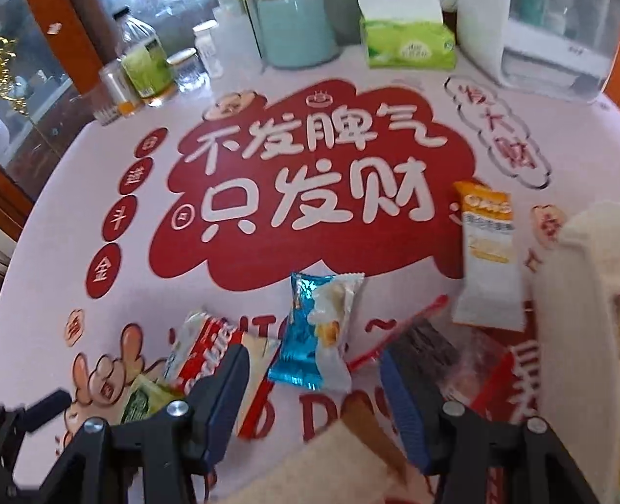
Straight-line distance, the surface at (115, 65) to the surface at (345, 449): 23.2 in.
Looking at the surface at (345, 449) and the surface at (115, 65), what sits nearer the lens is the surface at (345, 449).
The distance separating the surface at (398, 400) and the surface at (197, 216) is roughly 9.3 in.
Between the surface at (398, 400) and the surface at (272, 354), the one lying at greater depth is the surface at (272, 354).
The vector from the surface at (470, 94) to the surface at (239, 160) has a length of 11.9 in.
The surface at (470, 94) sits 12.2 in from the camera.
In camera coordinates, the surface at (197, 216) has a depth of 10.4 in.
